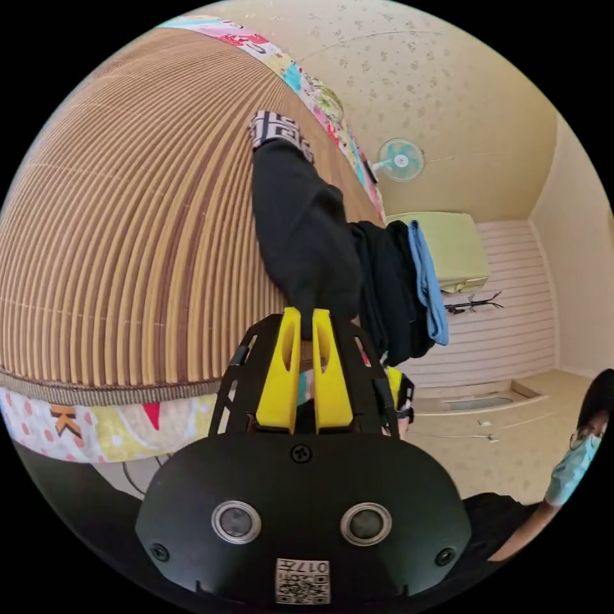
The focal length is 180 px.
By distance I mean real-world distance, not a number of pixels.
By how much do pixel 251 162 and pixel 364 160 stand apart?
152.9 cm

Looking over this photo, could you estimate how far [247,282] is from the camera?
154mm

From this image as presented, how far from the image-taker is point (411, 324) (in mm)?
431

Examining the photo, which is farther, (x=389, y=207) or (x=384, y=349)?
(x=389, y=207)

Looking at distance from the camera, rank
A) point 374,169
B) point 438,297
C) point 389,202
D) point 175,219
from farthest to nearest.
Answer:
1. point 389,202
2. point 374,169
3. point 438,297
4. point 175,219

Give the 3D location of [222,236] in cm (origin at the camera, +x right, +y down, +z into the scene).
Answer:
(-7.4, -6.4, 13.5)

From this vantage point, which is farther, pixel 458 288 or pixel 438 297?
pixel 458 288

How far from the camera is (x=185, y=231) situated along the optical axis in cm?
10.7

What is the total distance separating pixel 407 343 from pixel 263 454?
0.463 metres

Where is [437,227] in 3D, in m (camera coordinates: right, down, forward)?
(1.605, -1.070, 1.763)

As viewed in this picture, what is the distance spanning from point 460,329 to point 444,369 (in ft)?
1.952

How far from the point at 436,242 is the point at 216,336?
8.096ft

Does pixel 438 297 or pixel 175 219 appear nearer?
pixel 175 219

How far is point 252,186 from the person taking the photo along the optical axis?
0.167 meters

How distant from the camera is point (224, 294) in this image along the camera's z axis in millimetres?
132

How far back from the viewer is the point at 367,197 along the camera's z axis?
0.807m

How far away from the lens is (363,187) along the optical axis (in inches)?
31.17

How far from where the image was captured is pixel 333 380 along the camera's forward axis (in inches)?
3.00

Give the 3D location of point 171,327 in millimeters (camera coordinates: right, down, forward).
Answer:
(-87, 9, 95)

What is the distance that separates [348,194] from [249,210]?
50.5 centimetres

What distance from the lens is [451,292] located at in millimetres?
1909

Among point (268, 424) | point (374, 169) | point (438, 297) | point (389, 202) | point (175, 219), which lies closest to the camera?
point (268, 424)

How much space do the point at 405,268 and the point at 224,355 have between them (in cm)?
48.3
